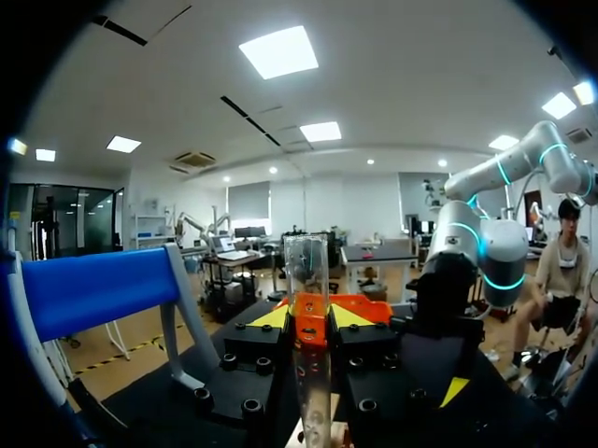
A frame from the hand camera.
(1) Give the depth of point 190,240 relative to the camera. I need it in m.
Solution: 4.43 meters
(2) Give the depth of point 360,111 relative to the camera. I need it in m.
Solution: 2.32 meters
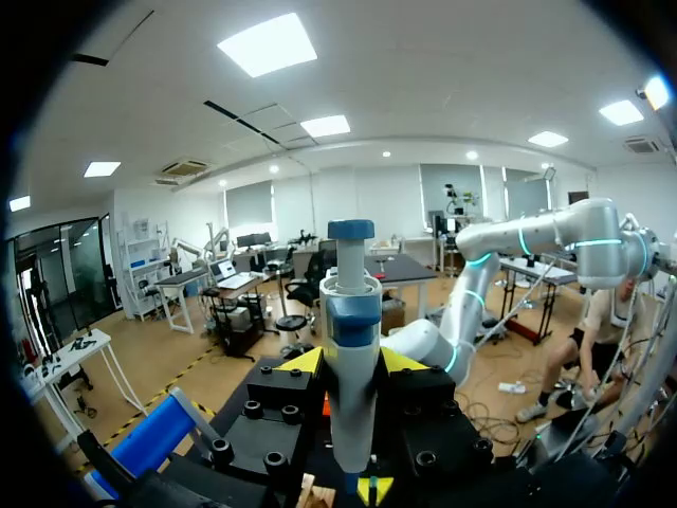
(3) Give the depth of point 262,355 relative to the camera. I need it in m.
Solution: 2.07 meters
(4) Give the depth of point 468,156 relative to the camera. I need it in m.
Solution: 3.93 meters
